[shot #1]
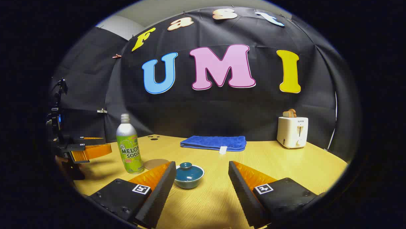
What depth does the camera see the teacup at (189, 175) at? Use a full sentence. The teacup at (189, 175) is at a depth of 17.6 cm.
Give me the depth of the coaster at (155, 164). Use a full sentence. The picture puts the coaster at (155, 164) at a depth of 30.4 cm.
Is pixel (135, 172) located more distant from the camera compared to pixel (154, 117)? no
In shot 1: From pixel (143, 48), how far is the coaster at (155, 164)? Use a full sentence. The distance from pixel (143, 48) to the coaster at (155, 164) is 102.5 cm.
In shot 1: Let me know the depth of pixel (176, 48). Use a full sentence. The distance between the lens and pixel (176, 48) is 58.4 cm.
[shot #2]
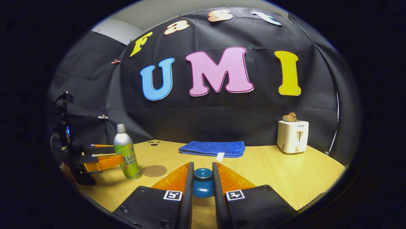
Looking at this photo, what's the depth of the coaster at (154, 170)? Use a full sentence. Measured from the camera, the coaster at (154, 170) is 30.2 cm away.
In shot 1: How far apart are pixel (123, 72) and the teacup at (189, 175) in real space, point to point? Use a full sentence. A straight line from pixel (123, 72) to the teacup at (189, 175) would be 119.8 cm long.
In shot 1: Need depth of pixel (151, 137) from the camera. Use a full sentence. The camera is separated from pixel (151, 137) by 71.5 cm.
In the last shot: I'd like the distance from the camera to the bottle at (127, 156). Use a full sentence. In camera coordinates, the bottle at (127, 156) has a depth of 21.6 cm.
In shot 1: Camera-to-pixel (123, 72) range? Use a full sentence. The camera's distance to pixel (123, 72) comes out to 79.0 cm.
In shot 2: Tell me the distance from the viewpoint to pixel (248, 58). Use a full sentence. The distance between the lens and pixel (248, 58) is 45.0 cm.
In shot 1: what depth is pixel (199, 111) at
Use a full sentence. Pixel (199, 111) appears at a camera distance of 63.4 cm.
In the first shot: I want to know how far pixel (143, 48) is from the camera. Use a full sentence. The estimated depth of pixel (143, 48) from the camera is 66.7 cm.
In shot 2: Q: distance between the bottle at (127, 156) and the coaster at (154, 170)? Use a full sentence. The Euclidean distance from the bottle at (127, 156) to the coaster at (154, 170) measures 13.5 cm.
